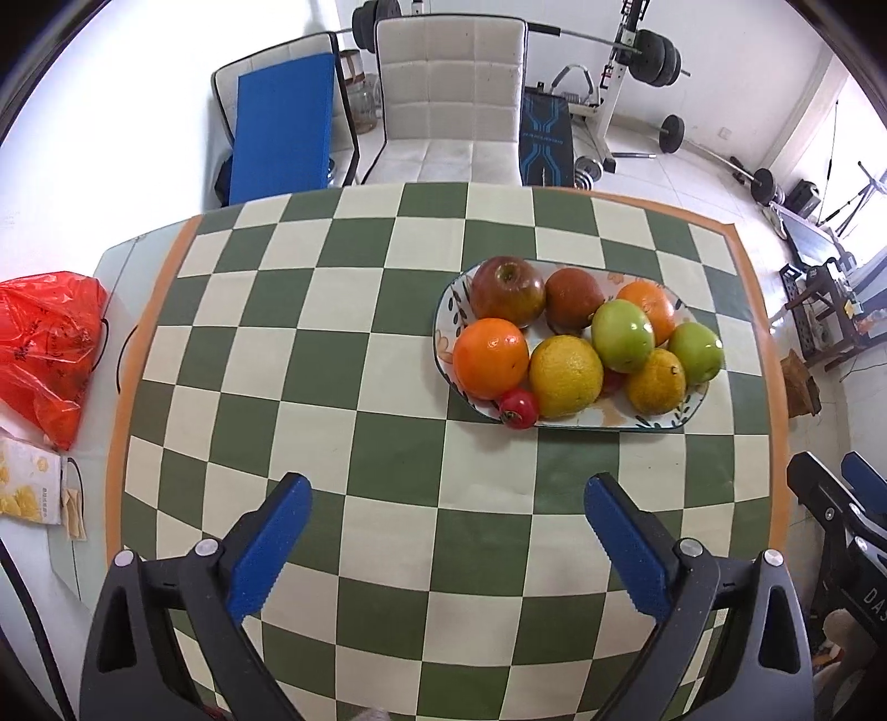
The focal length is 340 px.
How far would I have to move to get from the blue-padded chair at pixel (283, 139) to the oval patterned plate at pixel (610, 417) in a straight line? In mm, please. about 931 millimeters
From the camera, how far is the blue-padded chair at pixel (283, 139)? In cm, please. about 64.2 centimeters
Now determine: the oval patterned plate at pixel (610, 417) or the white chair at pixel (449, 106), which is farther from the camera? the white chair
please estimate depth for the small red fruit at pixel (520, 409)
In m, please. about 0.235 meters
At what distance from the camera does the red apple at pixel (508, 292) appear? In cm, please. about 25.1 centimeters
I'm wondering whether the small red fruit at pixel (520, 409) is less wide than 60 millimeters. yes
